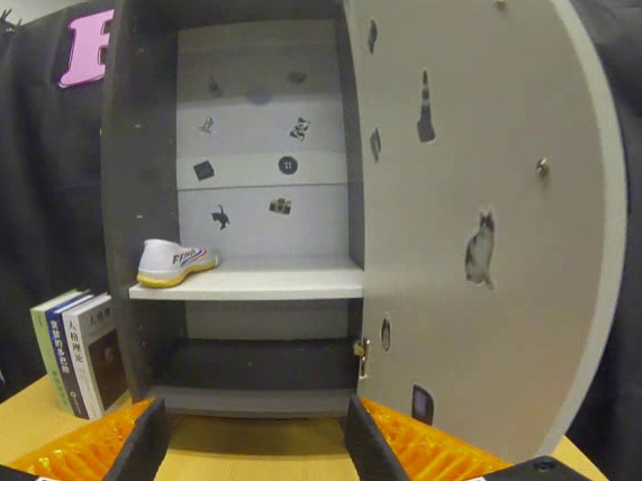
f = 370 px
1. Which is the more distant of the spot at pixel (274, 329) and the spot at pixel (355, 242)?
[A] the spot at pixel (274, 329)
[B] the spot at pixel (355, 242)
[A]
2. camera to the open shoe cabinet seen at (240, 178) distance pls
[A] 71.3 cm
[B] 118.9 cm
[A]
3. Compute the depth of the spot at pixel (135, 348) in camera coordinates.
[A] 21.1 cm
[B] 9.8 cm
[C] 45.3 cm
[D] 4.6 cm
[C]
4. Find the depth of the spot at pixel (152, 306).
[A] 53.2 cm
[B] 30.9 cm
[C] 91.7 cm
[A]
5. What's the distance from my viewpoint to the spot at pixel (10, 287)?
[A] 43.6 cm
[B] 75.4 cm
[B]
6. How much distance separates the camera from the spot at pixel (256, 179)?
[A] 318.7 cm
[B] 71.6 cm
[C] 151.0 cm
[D] 672.4 cm
[B]
7. Is the spot at pixel (319, 78) less than 34 cm out from the lens?
[A] Yes
[B] No
[B]
